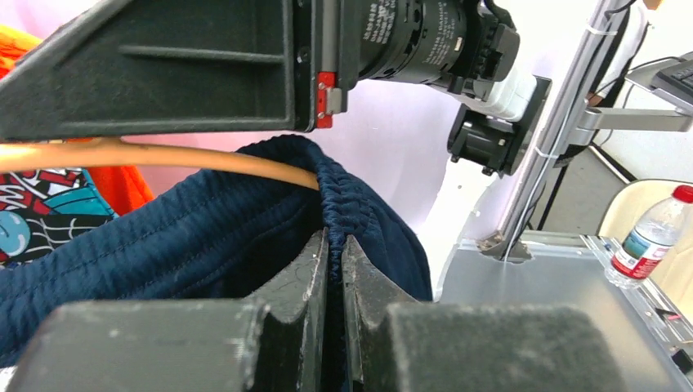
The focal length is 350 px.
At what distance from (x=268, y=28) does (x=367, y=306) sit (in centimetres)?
8.4

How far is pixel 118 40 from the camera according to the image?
8.8 cm

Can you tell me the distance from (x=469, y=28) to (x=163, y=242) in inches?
8.17

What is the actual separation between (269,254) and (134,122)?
77 mm

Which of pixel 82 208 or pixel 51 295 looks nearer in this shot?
pixel 51 295

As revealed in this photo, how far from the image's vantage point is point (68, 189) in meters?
0.352

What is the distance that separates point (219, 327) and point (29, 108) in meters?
0.081

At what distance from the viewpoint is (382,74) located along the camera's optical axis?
0.614 feet

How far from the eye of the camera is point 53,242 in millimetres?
347

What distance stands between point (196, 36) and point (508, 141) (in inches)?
16.14

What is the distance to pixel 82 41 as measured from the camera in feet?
0.273

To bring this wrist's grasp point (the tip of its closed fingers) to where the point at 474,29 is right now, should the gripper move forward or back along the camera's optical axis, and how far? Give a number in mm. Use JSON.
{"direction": "forward", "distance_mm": 65}

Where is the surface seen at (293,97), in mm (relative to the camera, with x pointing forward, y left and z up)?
(111, 15, 32)

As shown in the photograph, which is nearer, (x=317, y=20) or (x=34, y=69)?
(x=34, y=69)

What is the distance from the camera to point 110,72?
88 millimetres

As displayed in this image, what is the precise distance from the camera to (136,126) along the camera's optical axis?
0.093m

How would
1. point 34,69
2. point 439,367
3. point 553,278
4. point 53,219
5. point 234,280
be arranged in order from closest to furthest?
point 439,367, point 34,69, point 234,280, point 53,219, point 553,278

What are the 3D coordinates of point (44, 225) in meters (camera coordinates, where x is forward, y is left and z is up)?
(0.341, 0.290, -0.026)

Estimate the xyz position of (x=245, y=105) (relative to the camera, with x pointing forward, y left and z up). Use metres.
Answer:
(0.109, 0.029, 0.029)

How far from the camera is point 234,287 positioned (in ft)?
0.486

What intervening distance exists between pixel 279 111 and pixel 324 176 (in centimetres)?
3.7

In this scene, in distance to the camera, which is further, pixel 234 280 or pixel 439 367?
pixel 234 280

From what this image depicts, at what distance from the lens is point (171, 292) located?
0.135 meters

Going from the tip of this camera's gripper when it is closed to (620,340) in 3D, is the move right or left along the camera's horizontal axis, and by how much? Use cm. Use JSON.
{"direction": "right", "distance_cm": 2.7}

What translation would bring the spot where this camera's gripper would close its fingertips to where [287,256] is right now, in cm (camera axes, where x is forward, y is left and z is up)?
(0.6, 2.1, -0.7)

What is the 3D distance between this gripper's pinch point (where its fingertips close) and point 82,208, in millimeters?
338

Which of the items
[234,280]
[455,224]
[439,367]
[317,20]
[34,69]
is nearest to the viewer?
[439,367]
